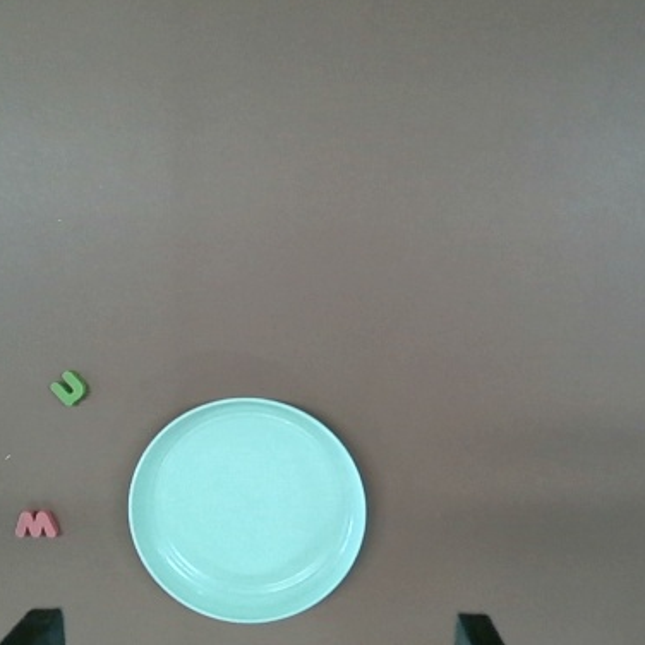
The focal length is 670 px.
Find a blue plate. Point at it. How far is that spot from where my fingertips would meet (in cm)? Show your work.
Where the fingertips would meet: pixel (265, 628), depth ≈ 16.4 cm
Blue plate: pixel (246, 488), depth ≈ 57.0 cm
Forward = object depth - fingertip depth = 57.0 - 16.4 = 40.6 cm
Right of the fingertips ≈ -4.3 cm
Down from the fingertips ≈ 2.7 cm
Straight-line distance = sqrt(forward^2 + right^2 + down^2) = sqrt(40.6^2 + (-4.3)^2 + 2.7^2) = 40.9 cm
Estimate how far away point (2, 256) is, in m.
0.55
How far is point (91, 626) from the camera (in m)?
0.60
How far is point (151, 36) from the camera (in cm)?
51.5
